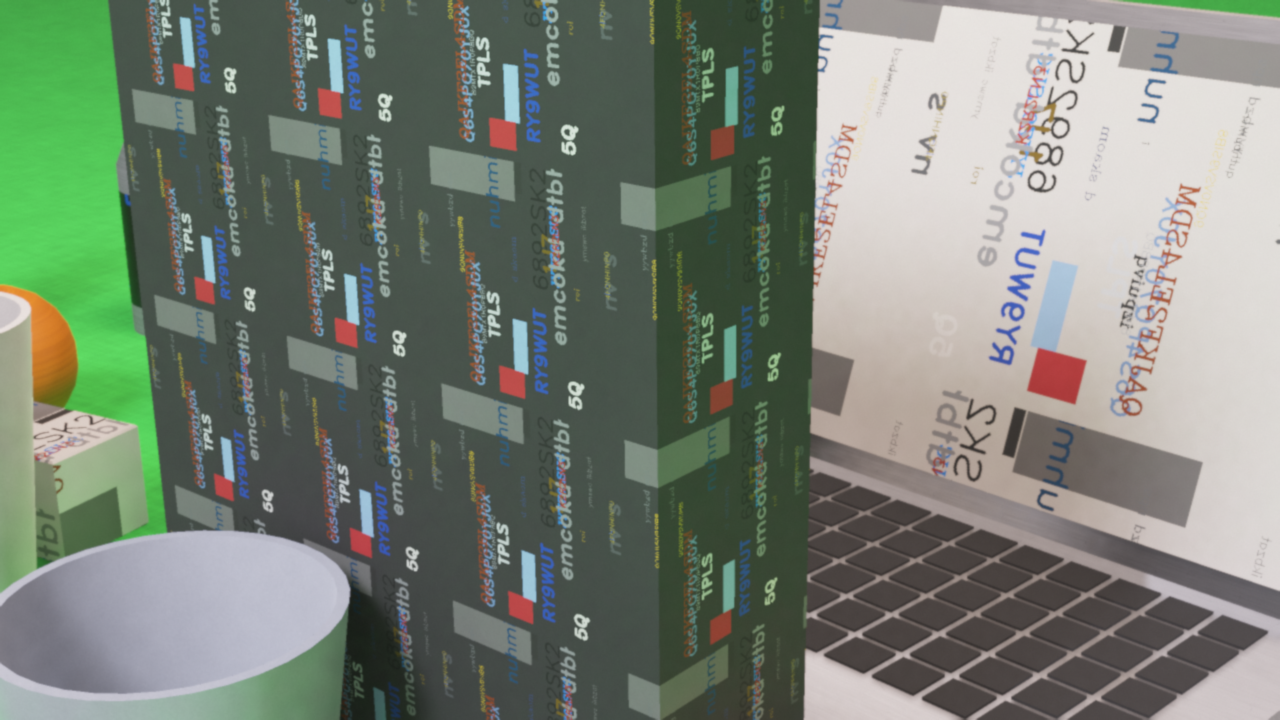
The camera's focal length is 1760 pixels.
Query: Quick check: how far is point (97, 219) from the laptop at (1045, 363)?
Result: ~0.698 meters
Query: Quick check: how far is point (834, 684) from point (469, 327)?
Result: ~0.206 meters
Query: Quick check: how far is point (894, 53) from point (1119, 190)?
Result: ~0.118 meters
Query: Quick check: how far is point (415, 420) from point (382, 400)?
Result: ~0.011 meters
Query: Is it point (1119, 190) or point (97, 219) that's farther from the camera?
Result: point (97, 219)
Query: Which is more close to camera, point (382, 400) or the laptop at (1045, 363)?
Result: point (382, 400)
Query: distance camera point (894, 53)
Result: ~0.698 meters
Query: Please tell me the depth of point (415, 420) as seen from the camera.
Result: ~0.411 meters
